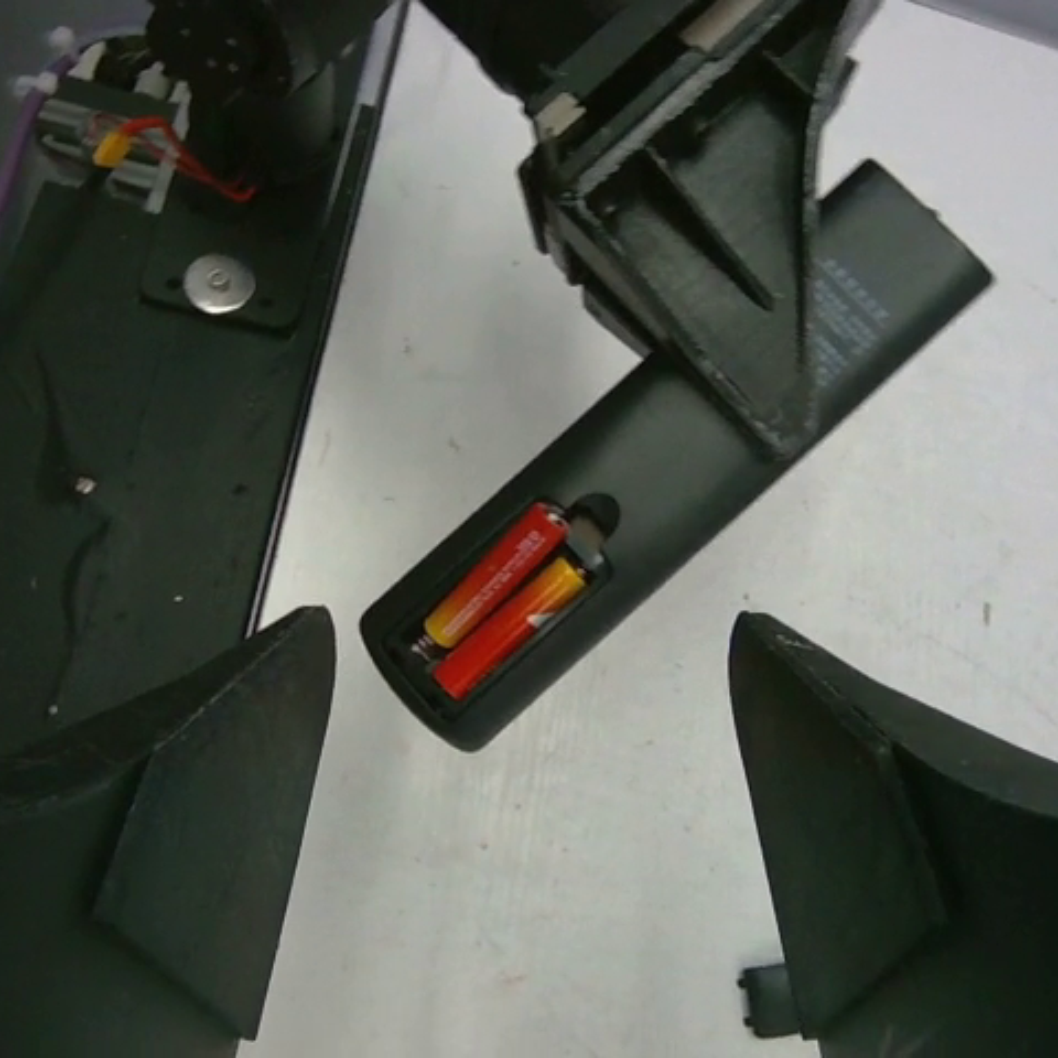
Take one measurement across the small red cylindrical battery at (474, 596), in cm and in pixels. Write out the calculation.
Real size ≈ 4.7 cm
Endpoints: (426, 645), (560, 511)
Size in the image = sqrt((560 - 426)^2 + (645 - 511)^2) = 190 px
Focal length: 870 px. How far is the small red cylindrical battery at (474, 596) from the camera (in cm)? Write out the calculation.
Distance = focal length * real size / size in the image = 870 * 4.7 / 190 = 21.5 cm
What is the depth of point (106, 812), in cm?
7.4
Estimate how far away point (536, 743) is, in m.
0.370
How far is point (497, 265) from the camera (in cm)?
43.1
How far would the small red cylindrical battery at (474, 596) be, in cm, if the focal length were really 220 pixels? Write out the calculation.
Distance = focal length * real size / size in the image = 220 * 4.7 / 190 = 5.4 cm
